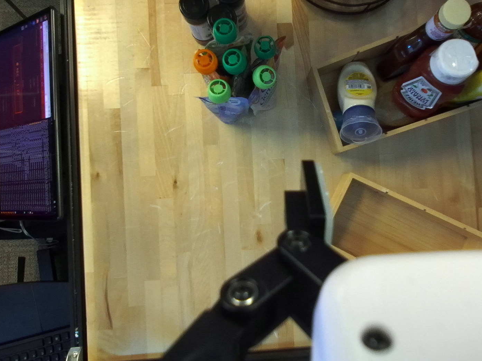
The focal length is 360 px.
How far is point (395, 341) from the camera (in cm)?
6.4
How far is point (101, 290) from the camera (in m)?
0.622
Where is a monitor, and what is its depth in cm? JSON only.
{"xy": [23, 45], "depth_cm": 65.0}
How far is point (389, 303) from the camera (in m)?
0.070
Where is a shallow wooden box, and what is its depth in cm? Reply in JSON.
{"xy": [386, 224], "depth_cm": 63.4}
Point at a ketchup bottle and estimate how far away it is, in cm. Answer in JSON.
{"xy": [430, 85], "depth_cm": 49.5}
